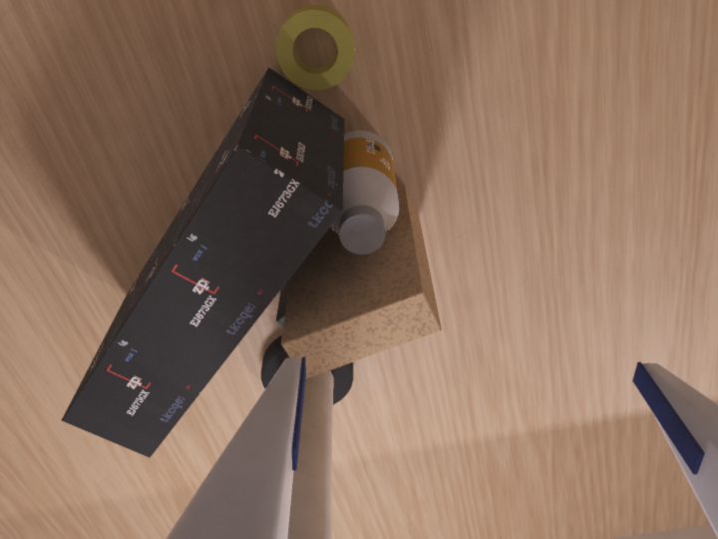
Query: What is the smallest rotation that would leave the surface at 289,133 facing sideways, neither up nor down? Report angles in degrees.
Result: around 0 deg
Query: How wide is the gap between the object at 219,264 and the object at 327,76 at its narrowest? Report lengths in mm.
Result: around 6 mm
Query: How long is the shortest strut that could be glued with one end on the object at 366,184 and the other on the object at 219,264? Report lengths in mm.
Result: around 4 mm
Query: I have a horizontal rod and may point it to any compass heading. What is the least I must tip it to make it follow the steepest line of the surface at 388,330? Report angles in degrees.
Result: around 0 deg
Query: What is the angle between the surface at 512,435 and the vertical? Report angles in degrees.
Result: around 90 deg
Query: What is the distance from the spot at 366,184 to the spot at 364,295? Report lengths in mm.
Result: around 75 mm
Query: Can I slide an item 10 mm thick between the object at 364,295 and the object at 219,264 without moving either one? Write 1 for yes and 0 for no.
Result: 1
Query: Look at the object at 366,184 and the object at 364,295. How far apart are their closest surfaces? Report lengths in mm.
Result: around 6 mm
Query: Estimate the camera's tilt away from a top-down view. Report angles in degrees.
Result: around 33 deg
